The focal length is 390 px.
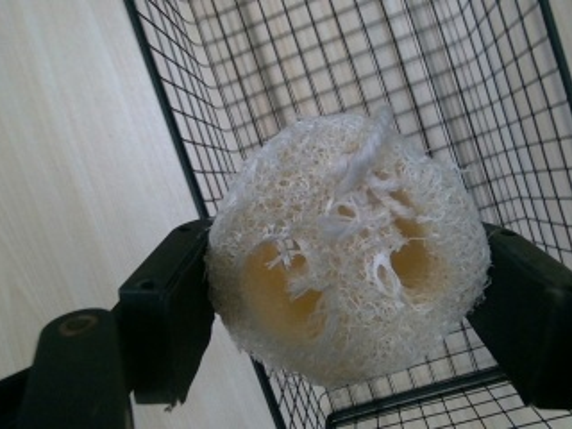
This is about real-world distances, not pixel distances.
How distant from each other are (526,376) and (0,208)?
298 mm

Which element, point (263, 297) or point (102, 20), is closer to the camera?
point (263, 297)

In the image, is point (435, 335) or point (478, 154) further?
point (478, 154)

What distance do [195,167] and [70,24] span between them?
0.380 feet

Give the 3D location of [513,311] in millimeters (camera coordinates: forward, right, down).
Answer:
(72, 44, 19)

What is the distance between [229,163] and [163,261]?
0.537ft

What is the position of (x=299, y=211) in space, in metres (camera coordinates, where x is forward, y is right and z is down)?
(0.067, 0.002, 0.000)

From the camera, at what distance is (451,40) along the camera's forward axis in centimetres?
21.0

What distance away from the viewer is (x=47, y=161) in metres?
0.250

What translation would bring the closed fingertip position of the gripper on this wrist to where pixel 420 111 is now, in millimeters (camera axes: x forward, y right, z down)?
(103, 63, -64)

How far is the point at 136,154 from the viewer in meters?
0.242

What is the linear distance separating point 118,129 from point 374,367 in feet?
0.727

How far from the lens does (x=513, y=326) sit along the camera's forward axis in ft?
0.237

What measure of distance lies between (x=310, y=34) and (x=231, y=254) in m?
0.186

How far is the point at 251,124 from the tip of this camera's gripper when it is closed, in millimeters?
136

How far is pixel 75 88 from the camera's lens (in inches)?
9.57

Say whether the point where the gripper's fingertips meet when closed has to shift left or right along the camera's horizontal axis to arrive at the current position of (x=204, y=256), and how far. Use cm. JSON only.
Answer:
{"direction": "left", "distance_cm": 3.0}

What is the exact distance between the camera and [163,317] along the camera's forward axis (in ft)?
0.218

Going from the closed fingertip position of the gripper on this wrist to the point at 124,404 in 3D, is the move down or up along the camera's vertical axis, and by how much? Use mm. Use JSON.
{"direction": "down", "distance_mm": 17}

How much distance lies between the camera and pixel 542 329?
0.211 feet

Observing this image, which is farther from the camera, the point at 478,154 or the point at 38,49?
the point at 38,49

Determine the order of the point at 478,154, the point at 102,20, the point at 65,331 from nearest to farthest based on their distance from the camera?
1. the point at 65,331
2. the point at 478,154
3. the point at 102,20

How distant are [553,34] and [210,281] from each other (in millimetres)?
150

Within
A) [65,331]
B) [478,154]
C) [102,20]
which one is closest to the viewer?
[65,331]

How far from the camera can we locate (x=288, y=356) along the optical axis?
0.074m

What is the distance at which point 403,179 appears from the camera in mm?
63

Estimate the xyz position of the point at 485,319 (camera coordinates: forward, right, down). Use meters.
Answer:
(0.082, 0.043, 0.023)
